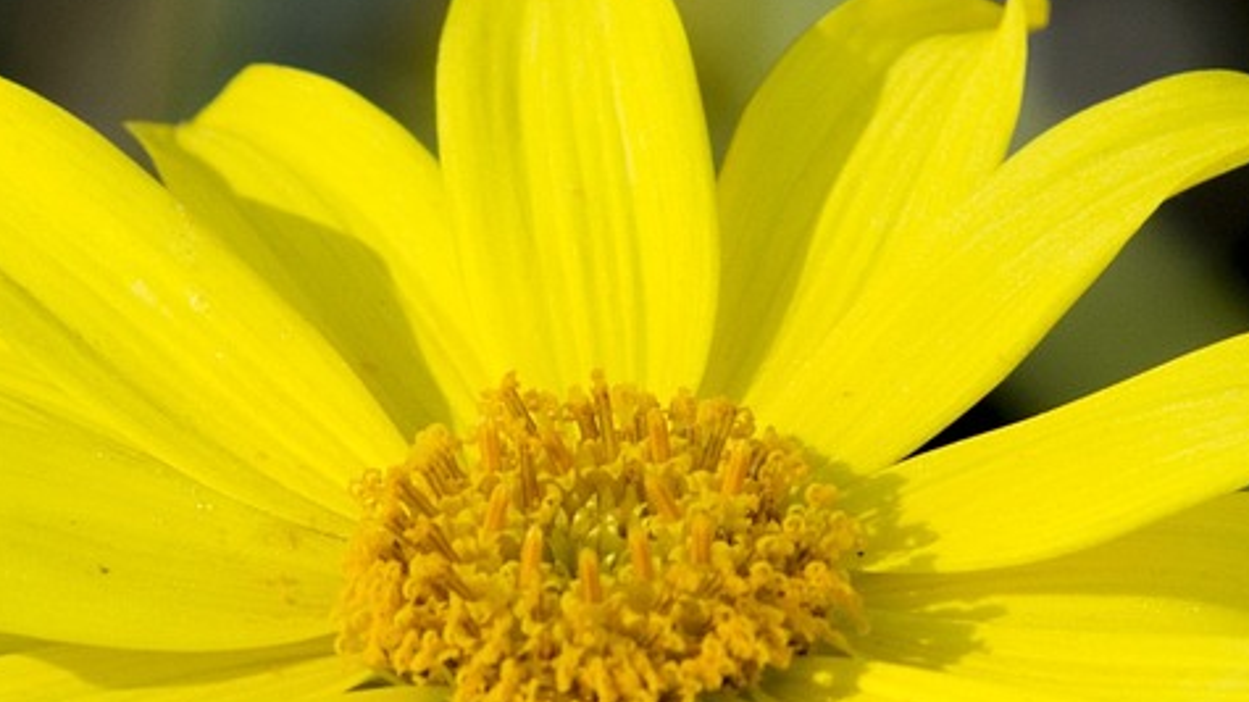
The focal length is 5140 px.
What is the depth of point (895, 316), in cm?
15.8
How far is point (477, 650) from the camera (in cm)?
15.2
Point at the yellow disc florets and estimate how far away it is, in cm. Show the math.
Location: (595, 561)
Edges: (345, 587), (858, 540)
Apparent span = √((858 - 345)² + (587 - 540)²) = 515 px
Actual span ≈ 1.5 cm
Distance from the camera = focal length · actual span / apparent span = 5140 · 1.5 / 515 = 15.0 cm
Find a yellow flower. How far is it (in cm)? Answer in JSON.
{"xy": [550, 695], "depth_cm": 15.2}
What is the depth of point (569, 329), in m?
0.161
